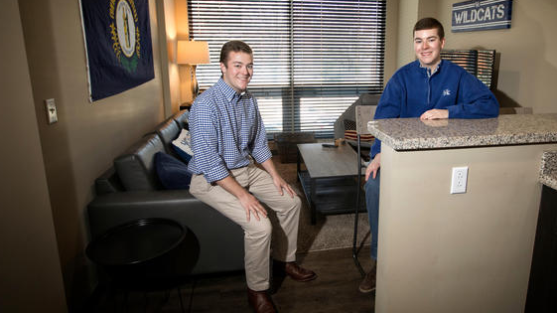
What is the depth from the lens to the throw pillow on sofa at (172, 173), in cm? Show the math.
Opposite edges: (153, 171), (189, 171)
Actual size across the line of sight ≈ 23.1 cm
Size in pixels = 189 - 153 = 36 px
Focal length ≈ 360 px
Depth = focal length * actual size / size in pixels = 360 * 23.1 / 36 = 231.0 cm
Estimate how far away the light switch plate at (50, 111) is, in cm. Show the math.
Opposite edges: (49, 98), (53, 123)
Actual size across the line of sight ≈ 12.9 cm
Size in pixels = sqrt((53 - 49)^2 + (123 - 98)^2) = 25 px
Depth = focal length * actual size / size in pixels = 360 * 12.9 / 25 = 185.8 cm
